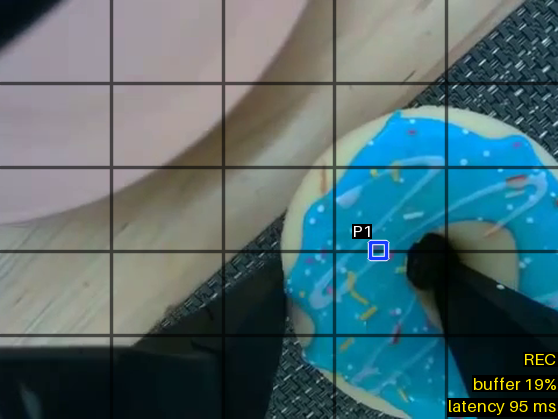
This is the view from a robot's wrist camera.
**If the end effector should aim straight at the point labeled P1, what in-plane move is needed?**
The move is 0.0in right and 0.6in up.

